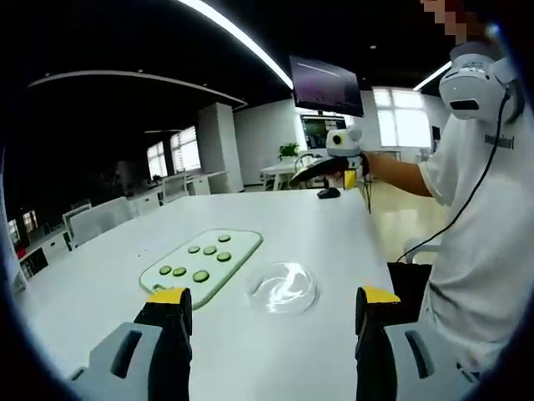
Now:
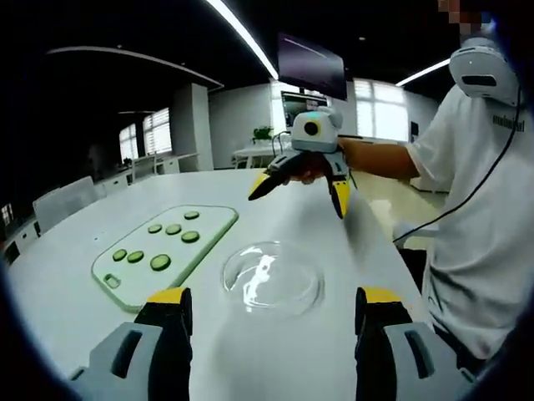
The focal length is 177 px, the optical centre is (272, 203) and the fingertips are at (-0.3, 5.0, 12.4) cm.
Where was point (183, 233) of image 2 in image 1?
[218, 254]
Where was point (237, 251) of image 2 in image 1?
[260, 267]
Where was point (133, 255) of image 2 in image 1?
[177, 270]
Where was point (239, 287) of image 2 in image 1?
[261, 295]
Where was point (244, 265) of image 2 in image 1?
[266, 277]
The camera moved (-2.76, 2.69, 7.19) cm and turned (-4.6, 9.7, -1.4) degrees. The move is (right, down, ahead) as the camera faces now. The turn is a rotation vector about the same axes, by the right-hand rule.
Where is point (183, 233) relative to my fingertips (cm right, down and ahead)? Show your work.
Same point in image 1: (218, 254)
Lens distortion: small
Corrected for the turn = (218, 254) rotated by (4.6, -9.7, 1.4) degrees = (183, 240)
Disparity in y = 240 − 233 = 7 px, too small to triangulate
Estimated depth ≈ 26.5 cm
Right of the camera ≈ -14.6 cm
Down from the camera ≈ 5.0 cm
From the fingertips = (right, down, depth) − fingertips = (-14.6, 5.0, 26.5) − (-0.3, 5.0, 12.4) = (-14.3, 0.0, 14.1) cm
Is that point where the fingertips would close? no
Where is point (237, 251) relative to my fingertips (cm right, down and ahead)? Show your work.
Same point in image 1: (260, 267)
Lens distortion: small
Corrected for the turn = (260, 267) rotated by (4.6, -9.7, 1.4) degrees = (229, 252)
Disparity in x = 229 − 237 = -8 px, too small to triangulate
Estimated depth ≈ 23.6 cm
Right of the camera ≈ -4.8 cm
Down from the camera ≈ 6.7 cm
From the fingertips = (right, down, depth) − fingertips = (-4.8, 6.7, 23.6) − (-0.3, 5.0, 12.4) = (-4.5, 1.7, 11.2) cm
Is that point where the fingertips would close? no
